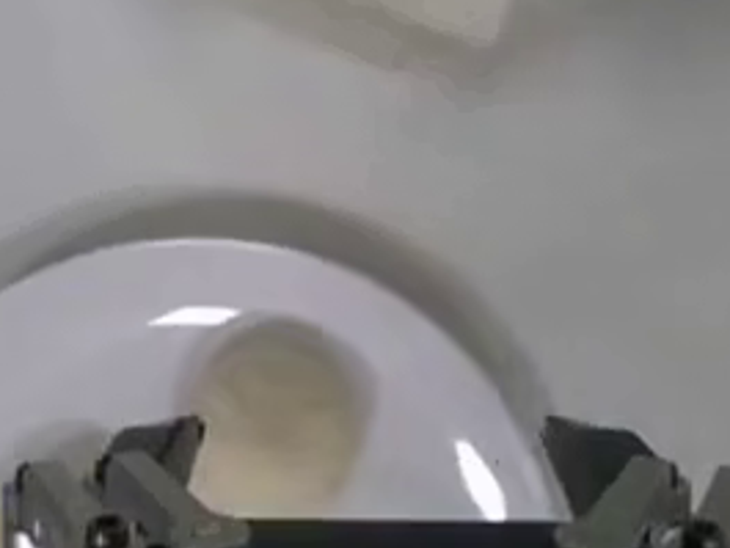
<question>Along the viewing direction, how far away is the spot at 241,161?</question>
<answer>15.5 inches</answer>
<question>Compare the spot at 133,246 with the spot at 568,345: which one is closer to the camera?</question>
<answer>the spot at 133,246</answer>
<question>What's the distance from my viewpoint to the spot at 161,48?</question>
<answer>15.4 inches</answer>
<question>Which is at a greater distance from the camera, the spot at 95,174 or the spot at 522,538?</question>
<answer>the spot at 95,174</answer>
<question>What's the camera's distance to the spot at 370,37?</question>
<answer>16.0 inches</answer>
